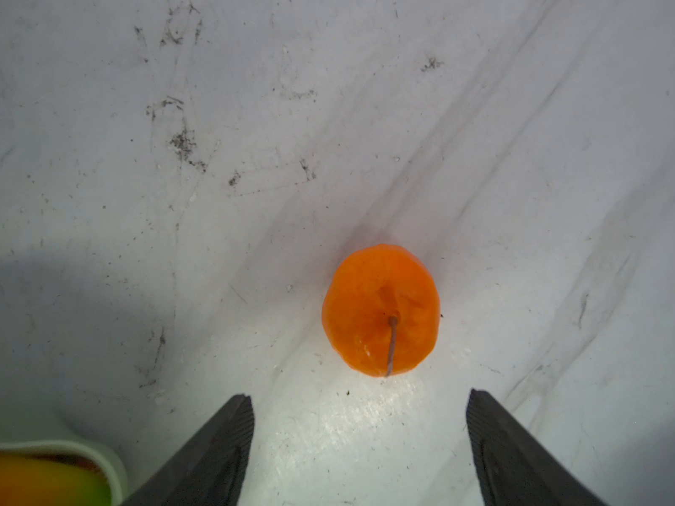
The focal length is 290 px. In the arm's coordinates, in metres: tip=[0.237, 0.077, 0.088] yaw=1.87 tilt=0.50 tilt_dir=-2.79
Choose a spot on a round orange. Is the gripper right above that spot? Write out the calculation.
Round orange: pixel (381, 309)
Going straight down, the gripper lands at: (357, 363)
Error right in the image ~ 0.011 m
Error up in the image ~ 0.024 m
Image right, in the arm's axes = (cos(yaw), sin(yaw)) = (cos(1.87), sin(1.87)) = (-0.295, 0.956)
Image up, in the arm's axes = (-sin(yaw), cos(yaw)) = (-0.956, -0.295)
Move = error right * image right + error up * image up = 0.011 * (-0.295, 0.956) + 0.024 * (-0.956, -0.295) = (-0.026, 0.003) m
Target = tip + move = (0.237, 0.077) + (-0.026, 0.003) = (0.211, 0.080) m
Length of the move = sqrt((-0.026)**2 + 0.003**2) = 0.026 m
Lined up (within 0.02 m)? 0.026 >= 0.02, so no
